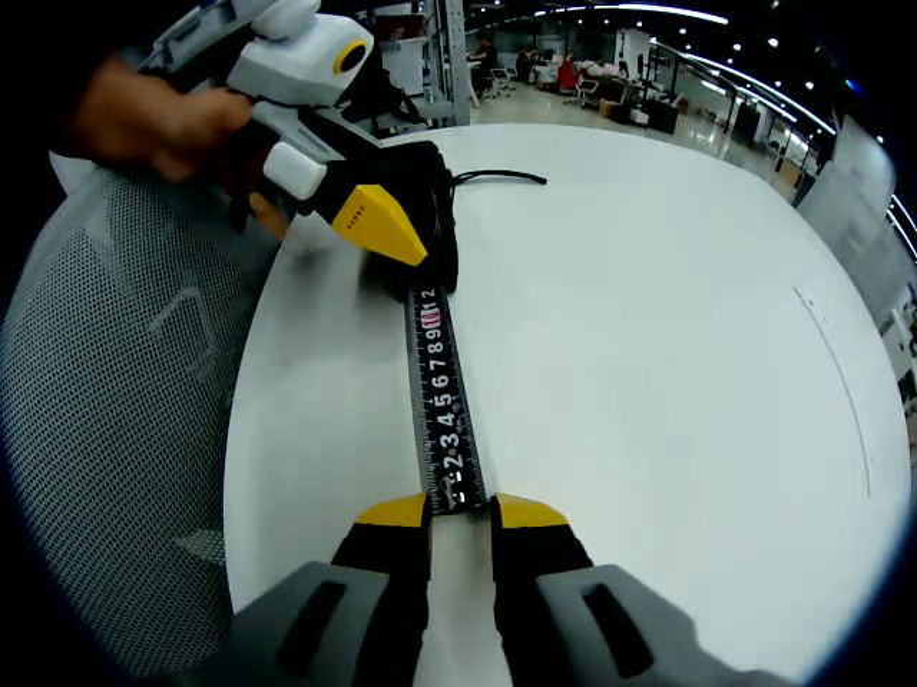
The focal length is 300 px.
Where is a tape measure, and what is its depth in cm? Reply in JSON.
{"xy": [447, 451], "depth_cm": 12.4}
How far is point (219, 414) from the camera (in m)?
0.165
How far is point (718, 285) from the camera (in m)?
0.192
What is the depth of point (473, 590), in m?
0.103
